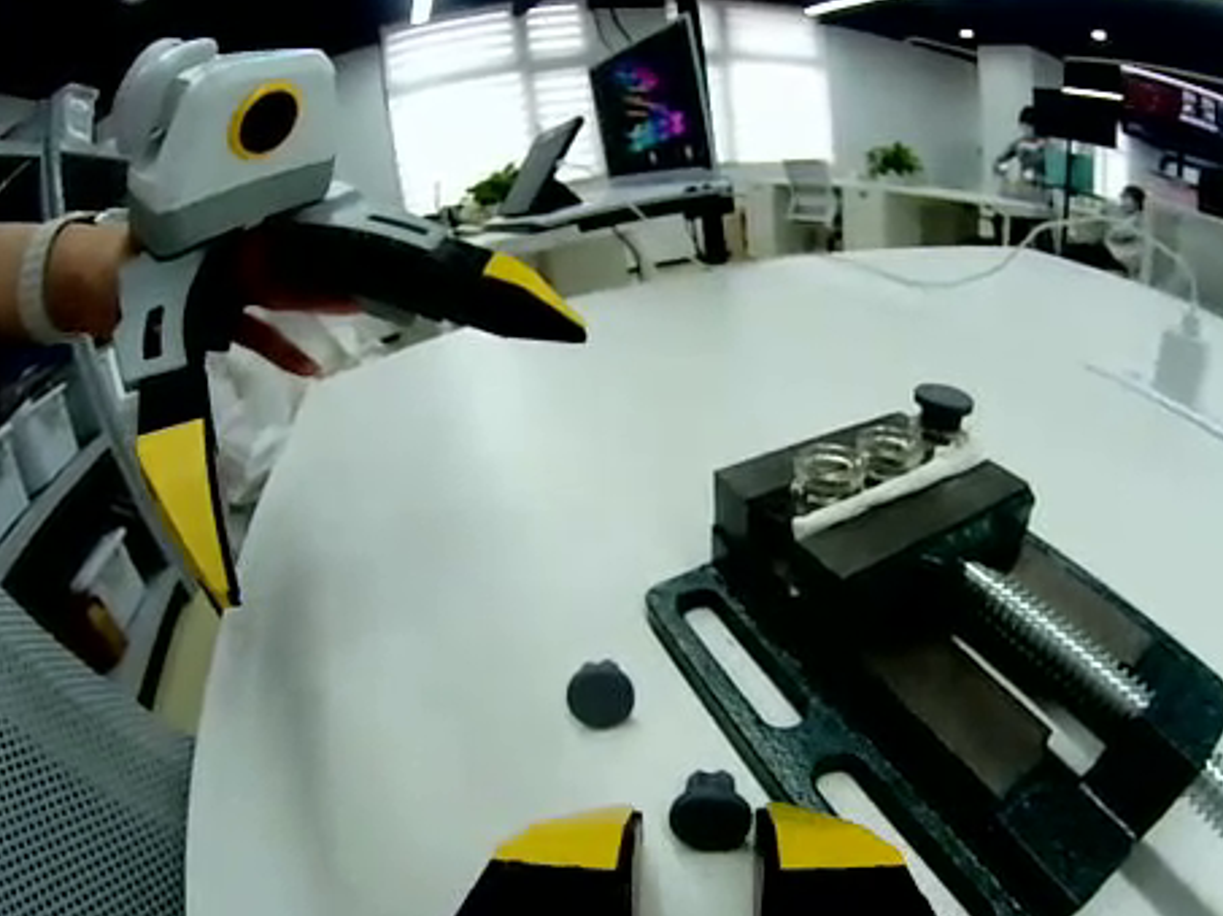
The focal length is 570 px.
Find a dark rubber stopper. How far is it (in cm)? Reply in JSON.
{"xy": [600, 695], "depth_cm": 14.9}
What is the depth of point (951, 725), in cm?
11.2
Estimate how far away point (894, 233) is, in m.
3.262
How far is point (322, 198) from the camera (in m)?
0.160
